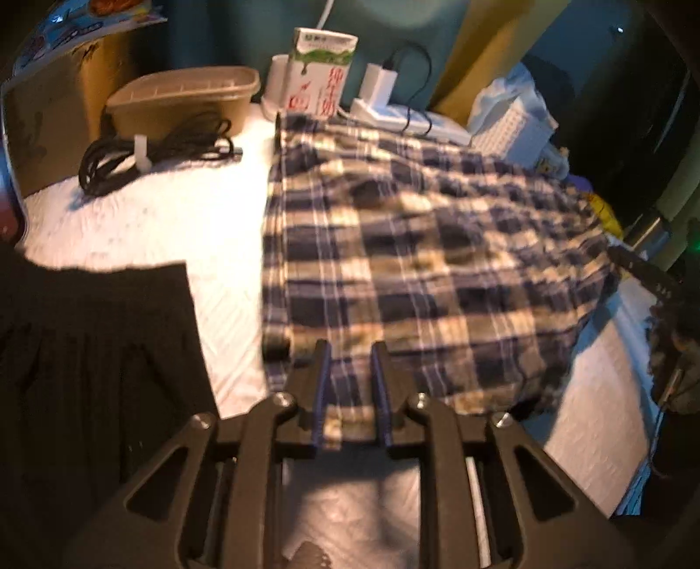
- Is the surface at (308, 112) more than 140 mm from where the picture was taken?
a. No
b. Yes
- b
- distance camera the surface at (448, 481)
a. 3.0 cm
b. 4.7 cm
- b
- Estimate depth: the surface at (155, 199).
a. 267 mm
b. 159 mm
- b
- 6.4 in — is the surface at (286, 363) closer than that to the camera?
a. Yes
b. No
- a
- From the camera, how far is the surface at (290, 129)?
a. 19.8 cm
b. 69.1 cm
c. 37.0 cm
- a
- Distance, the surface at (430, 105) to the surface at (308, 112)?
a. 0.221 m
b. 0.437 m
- a
